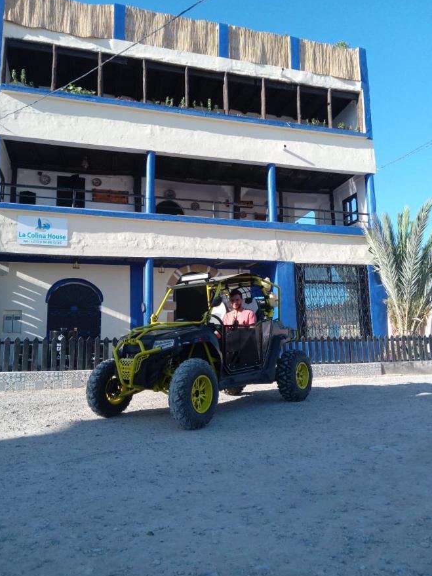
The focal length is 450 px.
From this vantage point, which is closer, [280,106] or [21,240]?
[21,240]

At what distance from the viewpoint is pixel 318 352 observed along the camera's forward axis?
472 inches

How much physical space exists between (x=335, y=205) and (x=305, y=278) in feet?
15.5

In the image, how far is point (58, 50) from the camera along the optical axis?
1293 centimetres

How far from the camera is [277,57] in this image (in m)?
14.8

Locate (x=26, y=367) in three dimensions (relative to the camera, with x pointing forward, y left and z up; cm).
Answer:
(970, 407, -172)

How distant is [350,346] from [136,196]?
751 cm

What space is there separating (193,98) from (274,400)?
11.6 meters

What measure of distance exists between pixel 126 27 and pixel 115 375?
11373mm

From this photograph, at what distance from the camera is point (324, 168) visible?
1473 cm

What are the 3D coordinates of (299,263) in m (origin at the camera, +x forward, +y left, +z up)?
(13.96, -2.60, 0.77)

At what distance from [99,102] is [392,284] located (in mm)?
9974

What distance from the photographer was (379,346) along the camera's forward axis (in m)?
12.4

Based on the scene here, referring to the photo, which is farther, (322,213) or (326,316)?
(322,213)

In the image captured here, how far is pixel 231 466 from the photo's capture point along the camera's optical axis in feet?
12.8

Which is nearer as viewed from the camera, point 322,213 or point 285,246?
point 285,246

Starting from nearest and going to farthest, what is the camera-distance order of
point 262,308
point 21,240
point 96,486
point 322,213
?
point 96,486
point 262,308
point 21,240
point 322,213

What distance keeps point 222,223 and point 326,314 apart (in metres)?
4.32

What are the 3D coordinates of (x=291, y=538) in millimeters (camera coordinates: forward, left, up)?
(2499, -418, -1390)

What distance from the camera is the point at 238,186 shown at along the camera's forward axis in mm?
16114

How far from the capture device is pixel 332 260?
14.2 metres

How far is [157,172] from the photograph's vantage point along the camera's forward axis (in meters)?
15.3

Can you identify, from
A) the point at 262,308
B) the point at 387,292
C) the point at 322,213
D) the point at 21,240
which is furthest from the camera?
the point at 322,213
